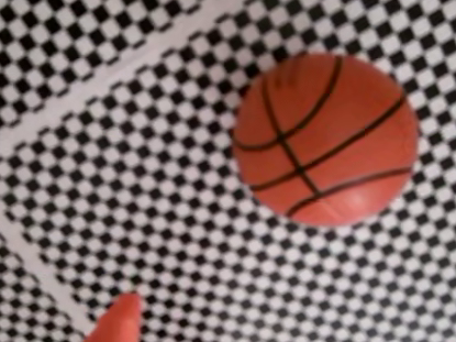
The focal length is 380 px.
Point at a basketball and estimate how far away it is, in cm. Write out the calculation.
Pixel: (327, 138)
Opposite edges: (325, 54), (325, 224)
Size in pixels = 224 − 54 = 170 px
Physical size ≈ 5.7 cm
Depth = focal length × physical size ÷ size in pixels = 380 × 5.7 ÷ 170 = 12.7 cm
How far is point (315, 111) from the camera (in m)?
0.119
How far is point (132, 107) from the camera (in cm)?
18.2
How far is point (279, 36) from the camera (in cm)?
16.4
